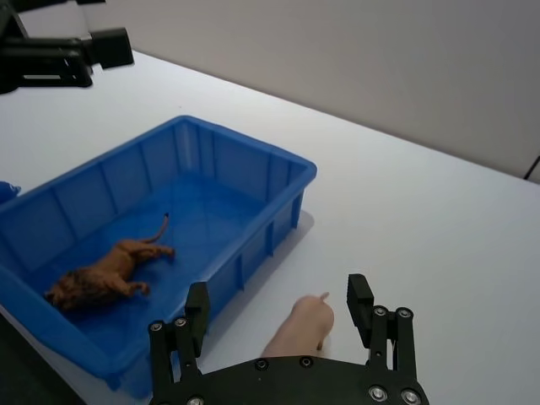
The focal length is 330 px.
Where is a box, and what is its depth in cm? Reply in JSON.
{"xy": [253, 143], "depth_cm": 34.8}
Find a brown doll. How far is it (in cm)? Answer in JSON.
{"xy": [101, 278], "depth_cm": 25.2}
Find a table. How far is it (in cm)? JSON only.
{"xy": [421, 218], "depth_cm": 38.1}
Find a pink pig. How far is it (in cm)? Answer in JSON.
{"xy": [301, 329], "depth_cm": 22.0}
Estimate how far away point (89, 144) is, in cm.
46.7
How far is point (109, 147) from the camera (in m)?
0.46
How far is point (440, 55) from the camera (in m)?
0.44
